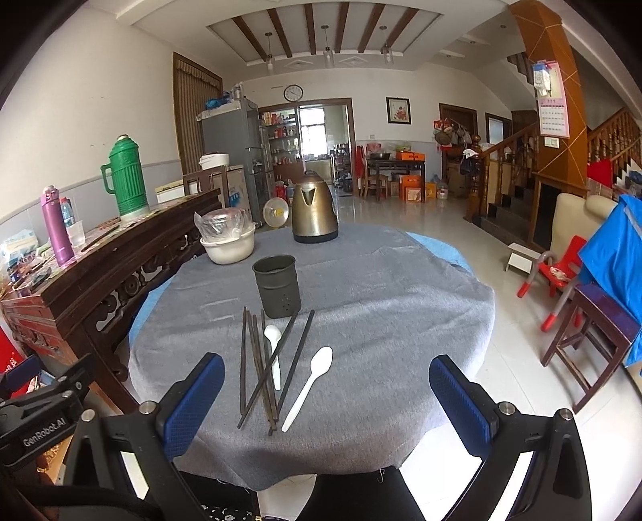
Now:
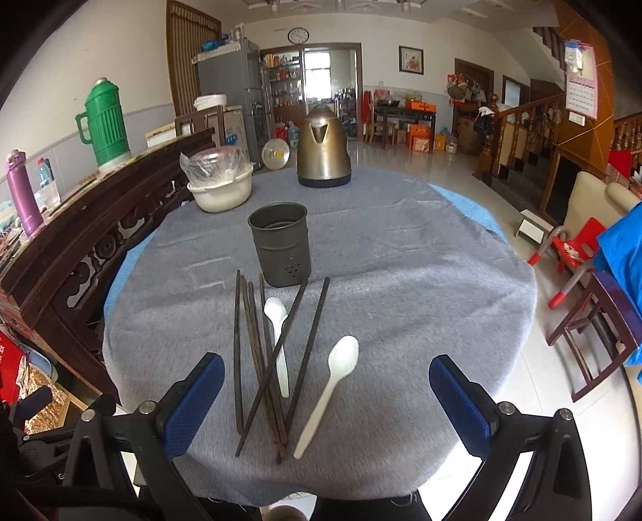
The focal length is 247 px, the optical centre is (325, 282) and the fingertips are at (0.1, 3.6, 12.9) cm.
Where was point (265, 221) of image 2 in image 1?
[264, 269]
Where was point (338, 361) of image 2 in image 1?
[317, 364]
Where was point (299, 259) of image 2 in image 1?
[291, 296]
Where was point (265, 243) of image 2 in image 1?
[264, 283]
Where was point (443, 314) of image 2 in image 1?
[404, 331]
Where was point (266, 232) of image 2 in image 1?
[265, 275]
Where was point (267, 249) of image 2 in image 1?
[265, 288]
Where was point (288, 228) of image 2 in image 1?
[281, 272]
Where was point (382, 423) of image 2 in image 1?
[351, 407]
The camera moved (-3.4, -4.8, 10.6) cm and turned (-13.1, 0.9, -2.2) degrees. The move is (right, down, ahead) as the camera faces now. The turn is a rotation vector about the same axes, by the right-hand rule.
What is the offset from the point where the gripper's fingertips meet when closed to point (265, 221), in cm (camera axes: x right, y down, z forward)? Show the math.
Same point in image 1: (264, 269)
Lens distortion: too large to triangulate
Estimated depth ≈ 34.4 cm
Right of the camera ≈ -8.7 cm
Down from the camera ≈ -8.8 cm
From the fingertips = (right, down, depth) - fingertips = (-8.7, -8.8, 34.4) - (0.1, 3.6, 12.9) = (-8.8, -12.4, 21.5) cm
Between the fingers? no
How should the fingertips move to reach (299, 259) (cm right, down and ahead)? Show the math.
Same point in image 1: (291, 296)
Lens distortion: small
With the camera's turn undone = (291, 296) rotated by (13.1, -0.9, 2.2) degrees = (287, 238)
Parallax in y = 238 - 259 = -21 px
Pixels from centre = 238 - 282 = -44 px
Depth = (focal length * move down - pixels from centre * move ahead) / parallax = (247 * (-4.8) - (-44) * 10.6) / (-21) = (-1185.6 - (-466.4)) / (-21) = -719.2 / (-21) = 34.2 cm
Right of the camera ≈ -3.5 cm
Down from the camera ≈ -3.1 cm
From the fingertips = (right, down, depth) - fingertips = (-3.5, -3.1, 34.2) - (0.1, 3.6, 12.9) = (-3.6, -6.7, 21.3) cm
Between the fingers? no
